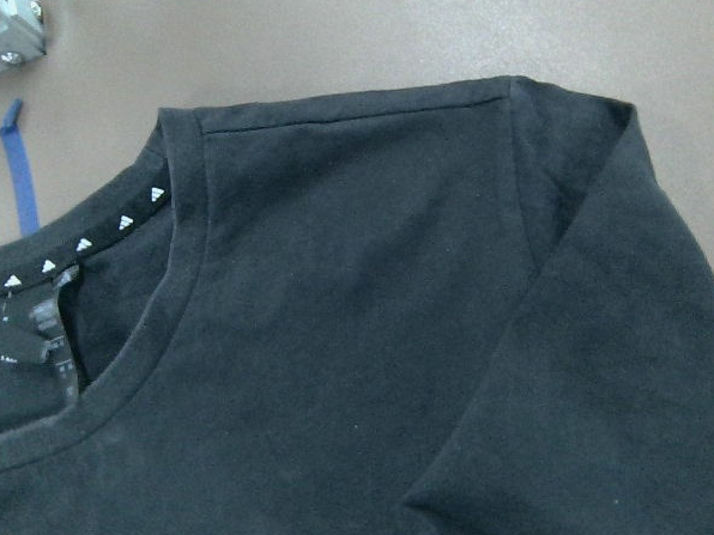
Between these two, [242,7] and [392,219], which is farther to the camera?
[242,7]

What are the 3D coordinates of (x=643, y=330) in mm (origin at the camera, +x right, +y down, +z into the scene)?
(99, 22, 189)

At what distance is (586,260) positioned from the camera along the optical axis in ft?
0.663

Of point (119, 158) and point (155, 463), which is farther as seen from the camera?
point (119, 158)

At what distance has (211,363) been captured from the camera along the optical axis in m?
0.223

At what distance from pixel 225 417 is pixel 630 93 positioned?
20.3 centimetres

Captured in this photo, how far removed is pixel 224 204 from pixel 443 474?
0.136 m

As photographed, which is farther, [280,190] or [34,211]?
[34,211]

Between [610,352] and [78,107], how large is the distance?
253mm

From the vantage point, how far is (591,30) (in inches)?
8.73

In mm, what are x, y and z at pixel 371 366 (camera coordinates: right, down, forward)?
(6, 38, 212)

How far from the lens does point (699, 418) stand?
0.582ft

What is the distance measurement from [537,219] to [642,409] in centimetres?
7.6

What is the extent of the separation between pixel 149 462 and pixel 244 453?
0.131ft

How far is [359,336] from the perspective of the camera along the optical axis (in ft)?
0.705

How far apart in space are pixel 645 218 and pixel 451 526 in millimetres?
130

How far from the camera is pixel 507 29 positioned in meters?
0.229

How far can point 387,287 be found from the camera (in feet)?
0.710

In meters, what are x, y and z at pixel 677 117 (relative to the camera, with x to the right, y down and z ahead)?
(0.122, -0.057, 0.208)

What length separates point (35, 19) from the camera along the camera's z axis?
25.8cm

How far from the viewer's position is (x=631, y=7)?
0.220 metres
